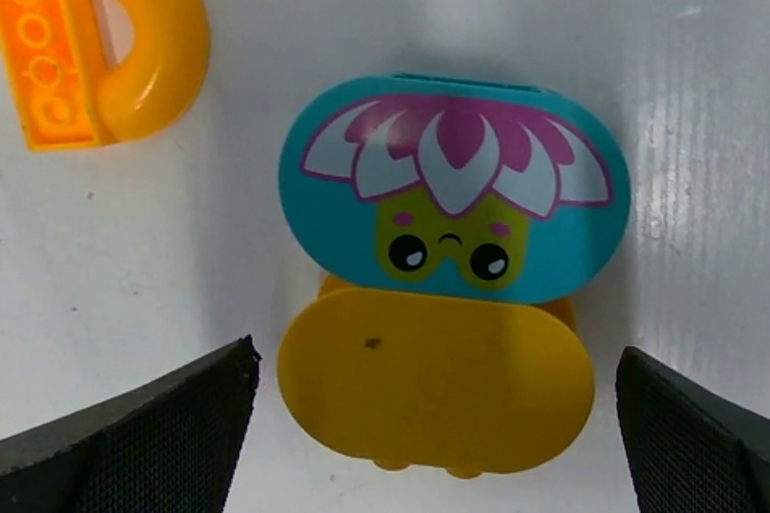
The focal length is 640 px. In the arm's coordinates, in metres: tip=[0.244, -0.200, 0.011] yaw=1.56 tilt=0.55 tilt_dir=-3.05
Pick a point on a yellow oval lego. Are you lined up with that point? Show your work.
Yellow oval lego: at (465, 385)
Where the gripper would land: (432, 359)
Gap right in the image: about 0.009 m
Gap up in the image: about 0.006 m (measured in the arm's xy plane; from this camera angle, the point appears below the landing spot)
Image right, in the arm's axes = (cos(yaw), sin(yaw)) = (cos(1.56), sin(1.56)) = (0.011, 1.000)
Image up, in the arm's axes = (-sin(yaw), cos(yaw)) = (-1.000, 0.011)
Move = gap right * image right + gap up * image up = 0.009 * (0.011, 1.000) + 0.006 * (-1.000, 0.011) = (-0.006, 0.009) m
Target = tip + move = (0.244, -0.200) + (-0.006, 0.009) = (0.238, -0.191) m
Distance to move = sqrt((-0.006)^2 + 0.009^2) = 0.011 m
Lined up (within 0.02 m)? 0.011 < 0.02, so yes
